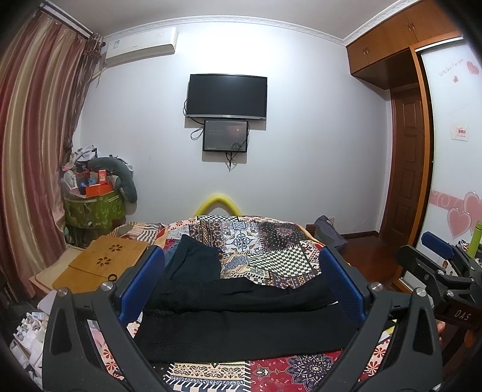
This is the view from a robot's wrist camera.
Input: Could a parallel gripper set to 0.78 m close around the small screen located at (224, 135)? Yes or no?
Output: Yes
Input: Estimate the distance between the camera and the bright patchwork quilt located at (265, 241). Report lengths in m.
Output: 0.91
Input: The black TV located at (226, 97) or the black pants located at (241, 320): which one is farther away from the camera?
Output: black TV
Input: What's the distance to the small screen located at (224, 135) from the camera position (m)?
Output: 1.58
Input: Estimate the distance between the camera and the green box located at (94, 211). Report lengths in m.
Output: 1.21
